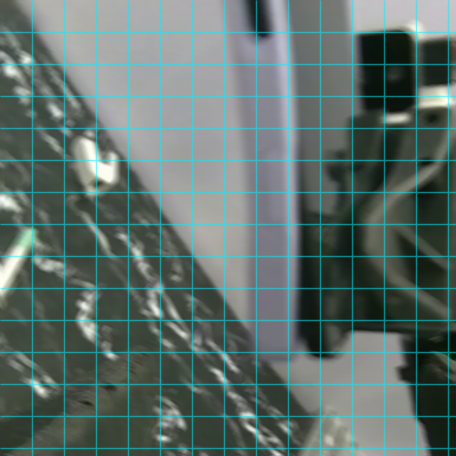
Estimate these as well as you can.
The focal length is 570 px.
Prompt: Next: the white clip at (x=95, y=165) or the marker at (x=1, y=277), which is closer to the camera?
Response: The marker.

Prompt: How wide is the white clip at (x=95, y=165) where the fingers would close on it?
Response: 0.048 m.

